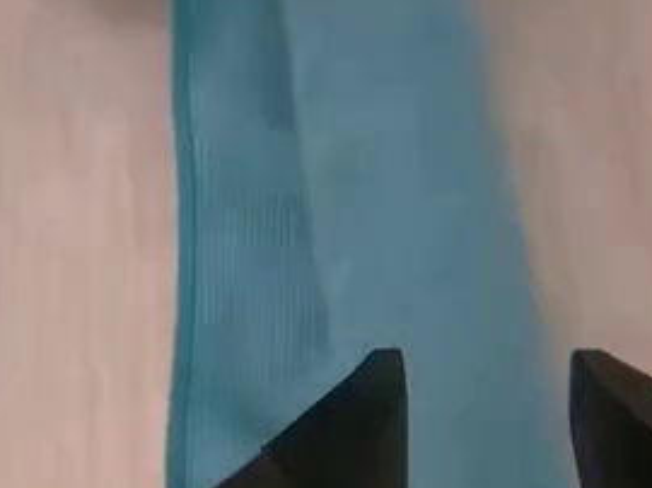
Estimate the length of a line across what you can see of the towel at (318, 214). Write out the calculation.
Actual span ≈ 9.6 cm
Edge pixels: (180, 212), (518, 217)
Span in pixels = √((518 − 180)² + (217 − 212)²) = 338 px
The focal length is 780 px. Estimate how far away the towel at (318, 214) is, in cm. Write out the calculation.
Depth = focal length × actual span ÷ span in pixels = 780 × 9.6 ÷ 338 = 22.2 cm
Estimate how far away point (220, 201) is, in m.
0.224
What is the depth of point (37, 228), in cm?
22.9
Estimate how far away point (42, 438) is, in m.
0.213
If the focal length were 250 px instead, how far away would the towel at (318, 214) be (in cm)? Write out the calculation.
Depth = focal length × actual span ÷ span in pixels = 250 × 9.6 ÷ 338 = 7.1 cm
